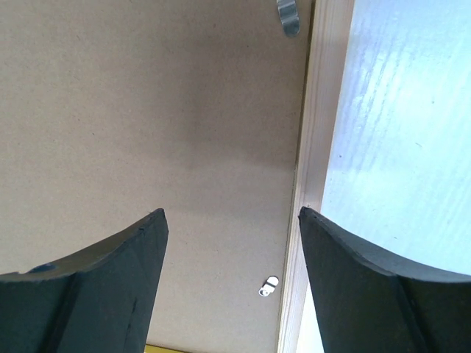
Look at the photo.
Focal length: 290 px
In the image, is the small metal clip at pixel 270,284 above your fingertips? no
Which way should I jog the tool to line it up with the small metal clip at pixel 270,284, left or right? right
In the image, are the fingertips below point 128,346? no
